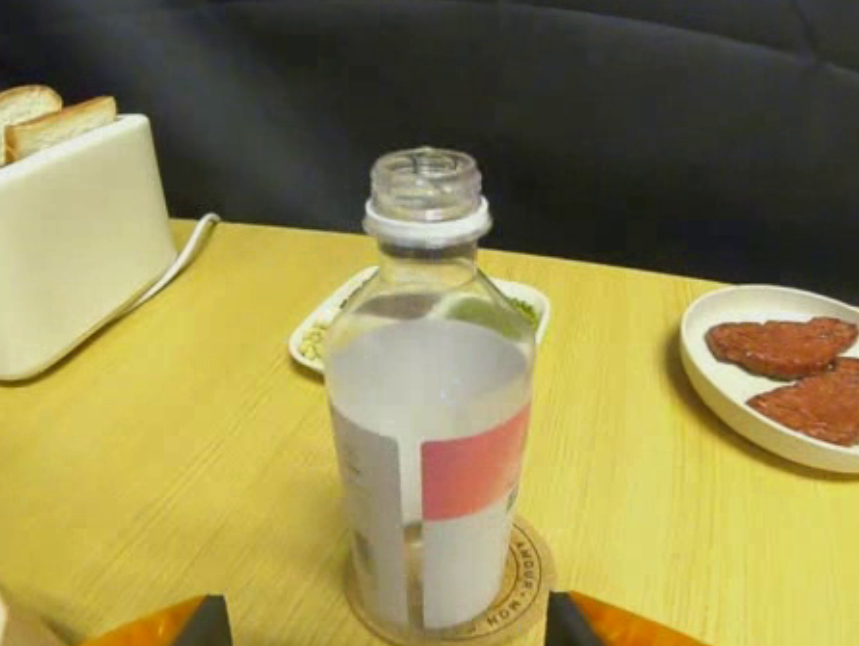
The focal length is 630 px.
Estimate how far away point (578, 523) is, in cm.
27.4
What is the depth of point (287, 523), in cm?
28.9
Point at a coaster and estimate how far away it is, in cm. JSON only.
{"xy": [519, 598], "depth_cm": 23.3}
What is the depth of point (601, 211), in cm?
59.6
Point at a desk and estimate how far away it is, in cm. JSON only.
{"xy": [226, 444], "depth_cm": 34.2}
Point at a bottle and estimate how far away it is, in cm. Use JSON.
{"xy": [430, 405], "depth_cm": 15.1}
